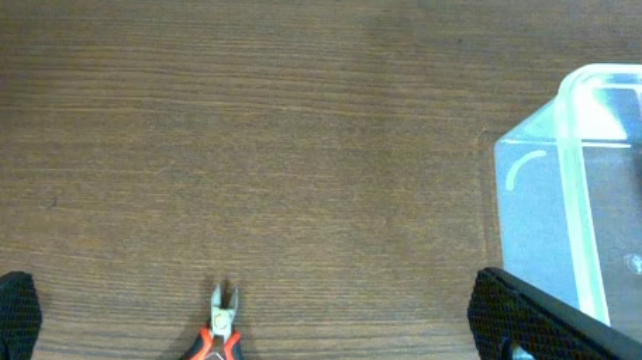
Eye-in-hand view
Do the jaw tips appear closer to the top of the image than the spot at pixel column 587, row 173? No.
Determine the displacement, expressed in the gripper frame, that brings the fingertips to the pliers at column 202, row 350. Left 3.3 cm, down 16.8 cm, forward 11.9 cm.
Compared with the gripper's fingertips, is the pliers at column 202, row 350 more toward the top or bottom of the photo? Bottom.
